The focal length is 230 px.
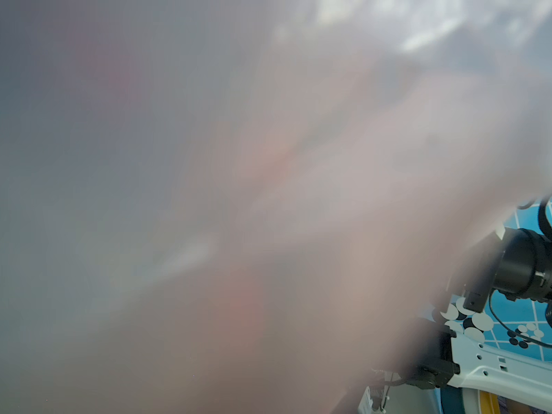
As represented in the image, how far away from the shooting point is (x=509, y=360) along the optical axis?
32.1 centimetres

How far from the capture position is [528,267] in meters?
0.22

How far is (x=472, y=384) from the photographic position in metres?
0.33

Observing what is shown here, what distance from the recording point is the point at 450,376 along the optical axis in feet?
1.10

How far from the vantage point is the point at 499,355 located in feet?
1.07

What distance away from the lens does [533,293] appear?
0.23 meters

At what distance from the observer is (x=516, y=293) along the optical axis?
0.773ft

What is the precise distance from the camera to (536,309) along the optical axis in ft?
1.64
